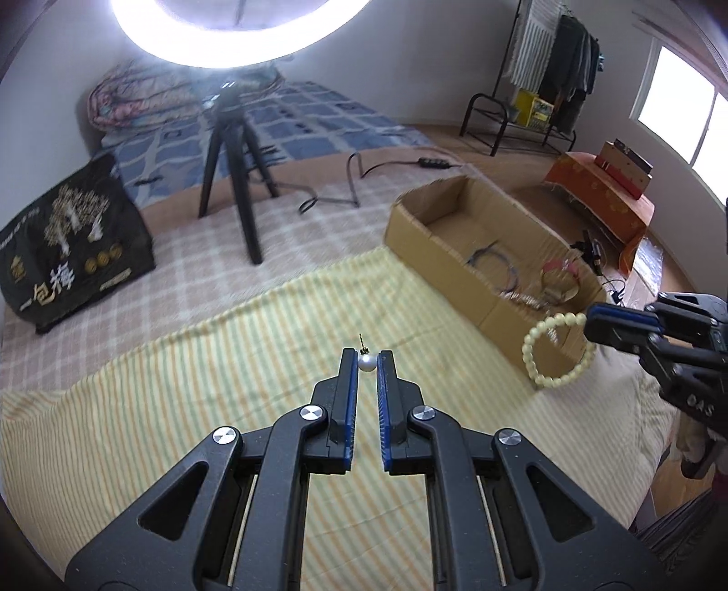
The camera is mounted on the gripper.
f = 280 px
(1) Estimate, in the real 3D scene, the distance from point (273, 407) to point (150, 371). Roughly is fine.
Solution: 5 inches.
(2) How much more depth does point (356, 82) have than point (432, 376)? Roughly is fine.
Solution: 43 inches.
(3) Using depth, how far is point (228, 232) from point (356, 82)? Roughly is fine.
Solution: 60 inches.
